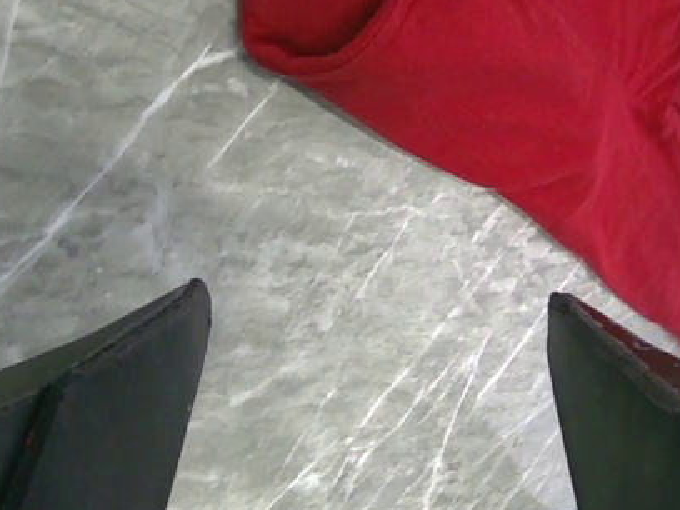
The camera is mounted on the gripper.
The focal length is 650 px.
Find the t-shirt and give the pixel. Don't guess: give 'can't see it' if it isn't shown. 572,39
How far back from the lens is the surface at 102,442? Roughly is fine. Don't use digits. Ten centimetres.
